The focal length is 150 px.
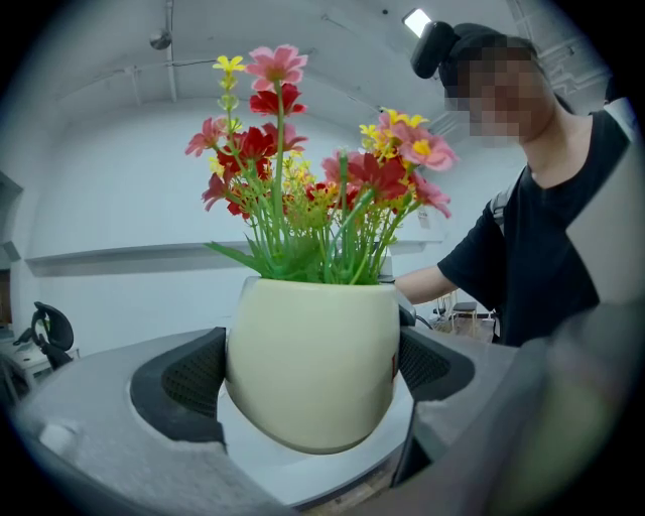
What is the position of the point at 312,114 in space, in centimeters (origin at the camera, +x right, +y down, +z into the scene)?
(-7.3, -171.3, 145.3)

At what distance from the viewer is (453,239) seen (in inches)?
89.11

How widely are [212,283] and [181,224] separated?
1.432 feet

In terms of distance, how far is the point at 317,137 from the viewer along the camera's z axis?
4.563 ft

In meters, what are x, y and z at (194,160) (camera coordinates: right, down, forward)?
(-0.922, -0.700, 0.825)

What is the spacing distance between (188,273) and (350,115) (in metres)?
2.435

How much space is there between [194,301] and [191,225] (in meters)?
0.503

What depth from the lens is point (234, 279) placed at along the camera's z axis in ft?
3.190

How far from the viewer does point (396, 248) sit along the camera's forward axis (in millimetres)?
1776

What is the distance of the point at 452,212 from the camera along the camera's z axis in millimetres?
2223

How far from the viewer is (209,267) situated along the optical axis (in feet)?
2.996

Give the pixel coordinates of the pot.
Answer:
(312, 362)

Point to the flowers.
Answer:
(339, 169)

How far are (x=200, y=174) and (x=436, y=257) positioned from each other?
323.0 centimetres

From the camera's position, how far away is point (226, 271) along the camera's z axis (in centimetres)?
95.8

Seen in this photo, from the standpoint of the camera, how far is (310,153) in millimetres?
1298
